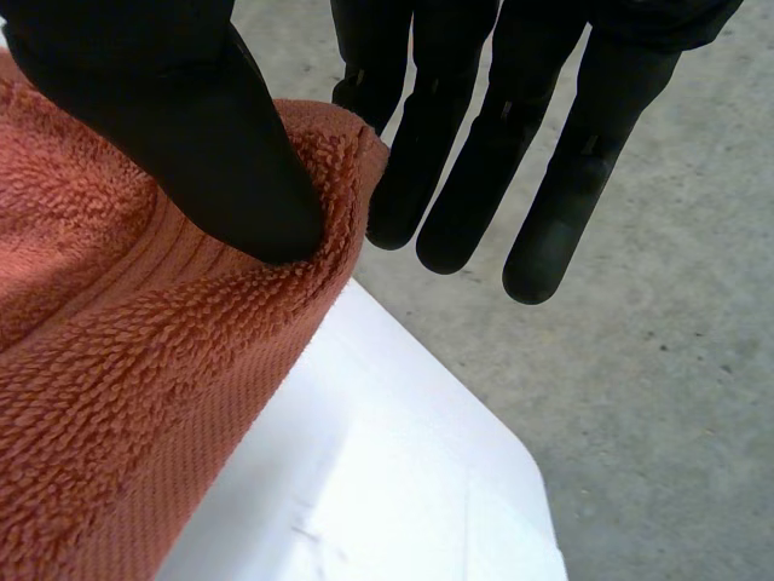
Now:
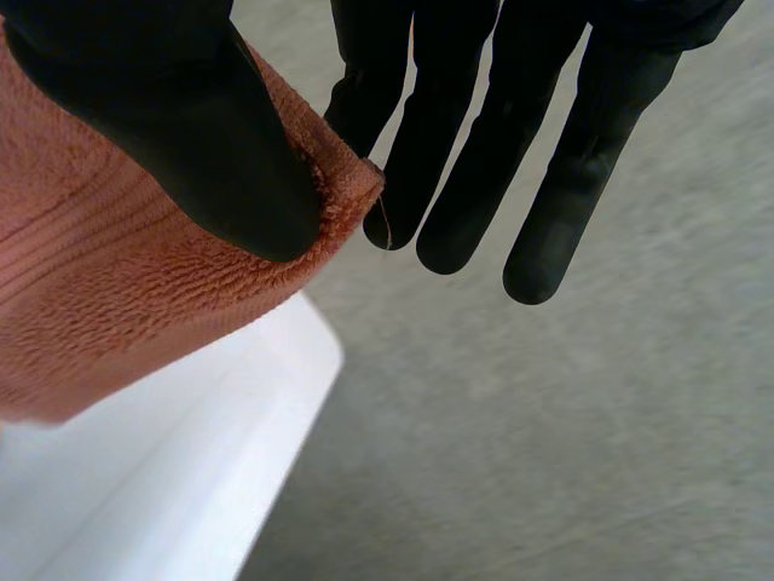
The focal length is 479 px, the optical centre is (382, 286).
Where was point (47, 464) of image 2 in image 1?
out of view
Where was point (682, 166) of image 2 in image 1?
out of view
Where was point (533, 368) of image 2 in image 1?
out of view
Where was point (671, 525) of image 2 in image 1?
out of view
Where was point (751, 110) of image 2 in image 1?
out of view
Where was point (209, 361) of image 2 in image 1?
[442, 513]
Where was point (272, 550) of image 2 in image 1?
out of view
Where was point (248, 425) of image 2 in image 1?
out of view
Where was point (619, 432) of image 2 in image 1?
out of view
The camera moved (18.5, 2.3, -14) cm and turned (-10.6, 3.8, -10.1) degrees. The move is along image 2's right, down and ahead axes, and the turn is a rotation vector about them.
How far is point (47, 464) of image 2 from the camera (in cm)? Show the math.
Match in image 1: out of view, so can't triangulate
Estimated depth ≈ 34.0 cm
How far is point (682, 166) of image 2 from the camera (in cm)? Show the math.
Match in image 1: out of view, so can't triangulate
Estimated depth ≈ 62.1 cm
